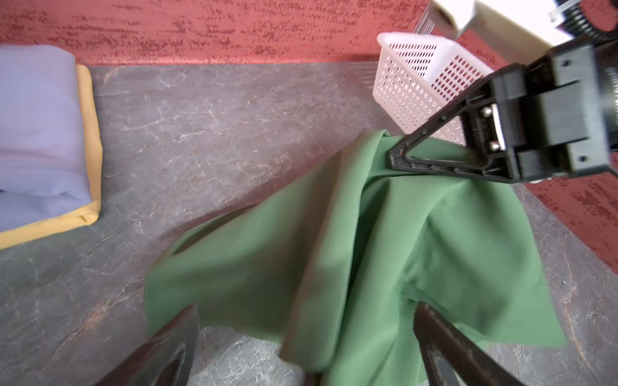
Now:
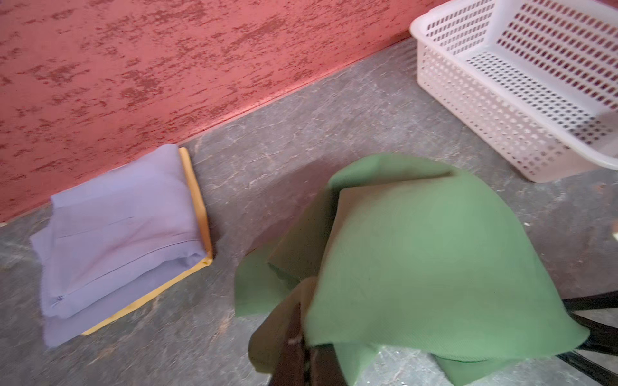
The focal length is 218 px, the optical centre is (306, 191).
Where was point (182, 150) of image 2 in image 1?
[83, 69]
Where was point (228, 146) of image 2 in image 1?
[157, 89]
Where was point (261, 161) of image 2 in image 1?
[201, 117]
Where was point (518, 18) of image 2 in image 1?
[446, 71]
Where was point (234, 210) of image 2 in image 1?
[150, 162]
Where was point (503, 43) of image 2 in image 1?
[435, 88]
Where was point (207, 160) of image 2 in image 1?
[121, 95]
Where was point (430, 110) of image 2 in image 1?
[381, 120]
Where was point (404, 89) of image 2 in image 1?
[360, 97]
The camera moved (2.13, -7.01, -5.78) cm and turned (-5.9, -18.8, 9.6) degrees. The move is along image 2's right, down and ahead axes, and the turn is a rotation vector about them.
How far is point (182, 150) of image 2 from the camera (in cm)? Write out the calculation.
In image 1: (83, 69)
Lens distortion: small, but non-square pixels can throw off triangulation
Estimated depth ≈ 42.3 cm
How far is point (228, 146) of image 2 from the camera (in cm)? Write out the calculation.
In image 1: (157, 89)
Lens distortion: small, but non-square pixels can throw off triangulation
Estimated depth ≈ 44.4 cm
